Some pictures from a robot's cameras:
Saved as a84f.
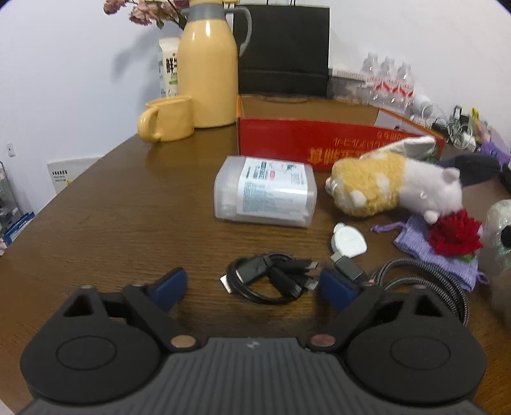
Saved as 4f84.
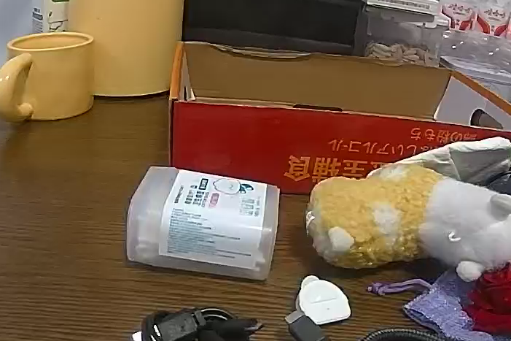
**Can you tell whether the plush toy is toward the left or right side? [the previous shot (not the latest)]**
Right

